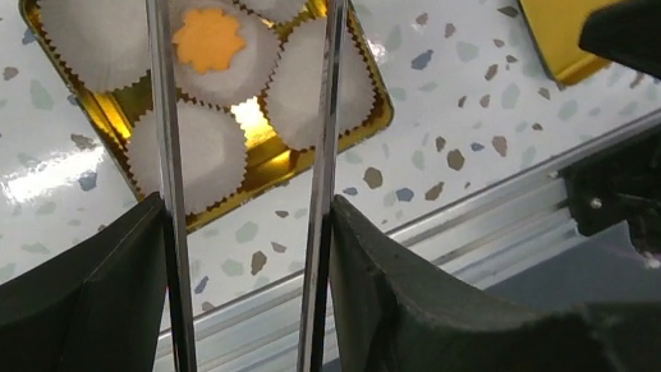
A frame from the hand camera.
Q: For a person standing where the camera is and facing the same way, which hand, left or right, is farther from the orange flower-shaped cookie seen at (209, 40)?
A: right
Q: If the camera had to dodge the orange flower-shaped cookie, which way should it dodge, left or right?
A: right
